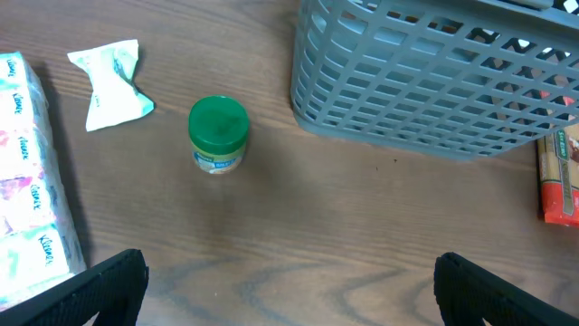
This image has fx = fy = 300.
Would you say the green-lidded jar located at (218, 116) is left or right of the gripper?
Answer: left
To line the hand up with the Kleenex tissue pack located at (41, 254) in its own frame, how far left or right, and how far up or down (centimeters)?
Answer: left: 22.1 cm, down: 11.4 cm
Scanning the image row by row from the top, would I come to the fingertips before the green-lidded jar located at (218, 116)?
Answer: no
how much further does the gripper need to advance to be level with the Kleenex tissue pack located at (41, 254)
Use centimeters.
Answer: 12.4 cm
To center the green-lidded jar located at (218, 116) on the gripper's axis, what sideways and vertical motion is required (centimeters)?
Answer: left: 8.0 cm, down: 2.4 cm
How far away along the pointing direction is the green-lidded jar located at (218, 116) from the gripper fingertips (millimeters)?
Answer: 245 mm
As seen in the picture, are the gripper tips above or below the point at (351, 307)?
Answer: above
